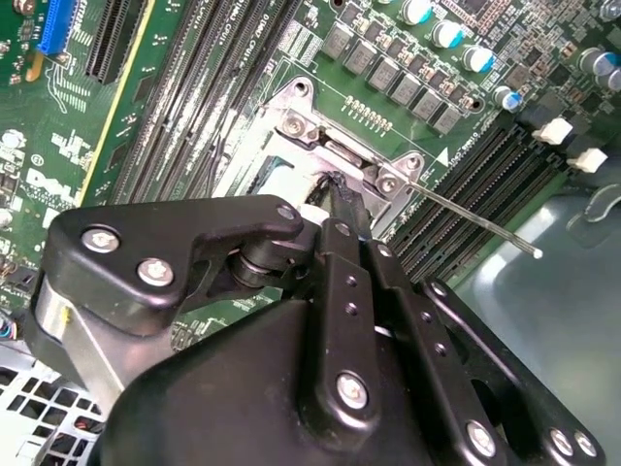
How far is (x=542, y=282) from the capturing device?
16.3cm

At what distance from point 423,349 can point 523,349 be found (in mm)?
95

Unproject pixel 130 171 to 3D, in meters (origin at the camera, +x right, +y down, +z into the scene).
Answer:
(-0.077, -0.025, 0.165)

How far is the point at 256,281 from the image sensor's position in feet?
0.371

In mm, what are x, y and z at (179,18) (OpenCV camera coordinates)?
(-46, -74, 133)

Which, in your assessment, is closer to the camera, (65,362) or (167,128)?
(65,362)

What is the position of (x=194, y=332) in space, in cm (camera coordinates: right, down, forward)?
(-6.6, 5.9, 22.2)

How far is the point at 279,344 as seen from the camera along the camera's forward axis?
0.076 m

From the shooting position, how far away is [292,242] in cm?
11.5

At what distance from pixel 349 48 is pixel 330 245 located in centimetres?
7.7

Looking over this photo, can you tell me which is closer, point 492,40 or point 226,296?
point 226,296

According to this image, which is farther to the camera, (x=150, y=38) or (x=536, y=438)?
(x=150, y=38)

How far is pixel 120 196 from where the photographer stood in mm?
172

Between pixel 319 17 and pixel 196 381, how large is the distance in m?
0.128

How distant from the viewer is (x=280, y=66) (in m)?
0.146

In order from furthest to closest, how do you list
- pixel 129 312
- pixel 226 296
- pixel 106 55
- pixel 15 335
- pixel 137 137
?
pixel 15 335, pixel 137 137, pixel 106 55, pixel 226 296, pixel 129 312

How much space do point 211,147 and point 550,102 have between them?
0.440 feet

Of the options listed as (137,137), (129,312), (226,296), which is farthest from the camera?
(137,137)

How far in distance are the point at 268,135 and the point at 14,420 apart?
238mm

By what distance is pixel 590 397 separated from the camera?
12.5cm

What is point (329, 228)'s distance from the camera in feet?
0.397

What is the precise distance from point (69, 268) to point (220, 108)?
4.04 inches

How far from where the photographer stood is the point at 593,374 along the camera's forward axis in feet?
0.420
